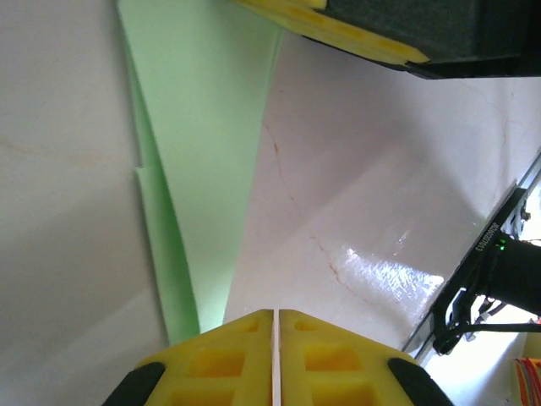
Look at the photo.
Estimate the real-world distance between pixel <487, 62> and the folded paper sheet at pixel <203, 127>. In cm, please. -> My estimate is 8cm.
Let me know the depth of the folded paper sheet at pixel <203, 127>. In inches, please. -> 4in from the camera.
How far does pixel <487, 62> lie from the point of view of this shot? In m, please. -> Somewhere near 0.09m.
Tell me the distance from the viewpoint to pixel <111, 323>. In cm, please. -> The camera is 10cm from pixel <111, 323>.
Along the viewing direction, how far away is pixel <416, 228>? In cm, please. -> Approximately 22cm.
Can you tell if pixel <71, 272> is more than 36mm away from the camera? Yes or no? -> Yes.
